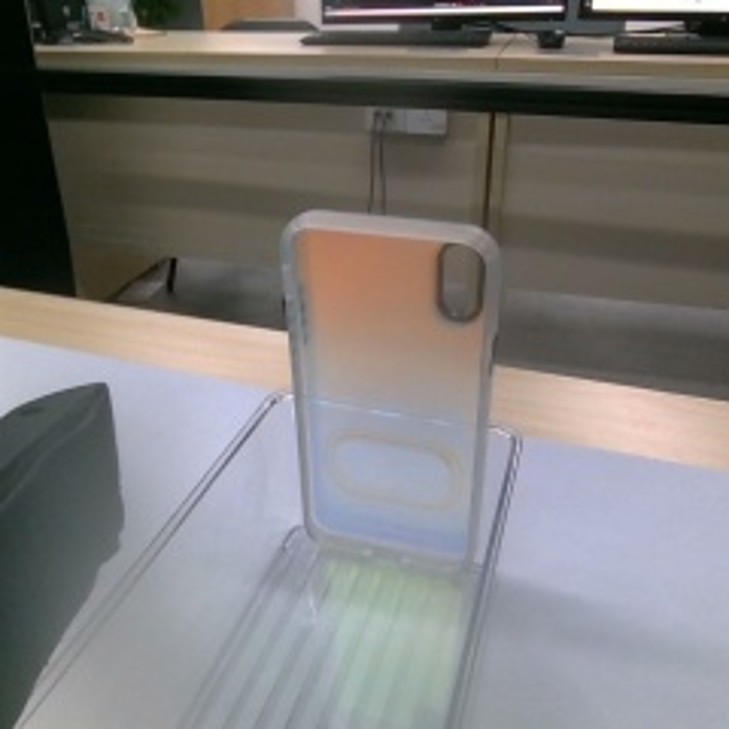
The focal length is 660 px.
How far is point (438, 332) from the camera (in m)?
0.227
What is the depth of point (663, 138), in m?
1.283
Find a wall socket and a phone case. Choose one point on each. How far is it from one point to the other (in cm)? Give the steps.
Wall socket: pixel (411, 126), depth ≈ 138.1 cm
Phone case: pixel (393, 284), depth ≈ 22.0 cm
Offset in the image plane ≈ 47.7 cm
Depth offset = 138.1 − 22.0 = 116.1 cm
Straight-line distance = √(offset in the image plane² + depth offset²) = √(47.7² + 116.1²) = 125.5 cm
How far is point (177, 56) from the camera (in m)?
1.355
